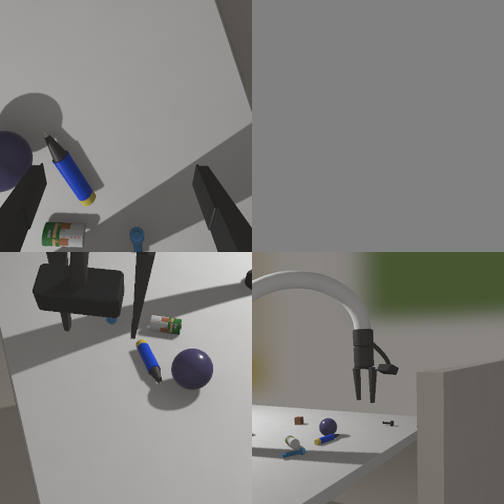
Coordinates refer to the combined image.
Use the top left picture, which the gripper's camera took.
The marker is positioned to the gripper's left.
Relative to the jaws, the side-to-side position of the bolt is 2 centimetres right.
Aiming the end effector at the battery requires, in the camera image, a move down.
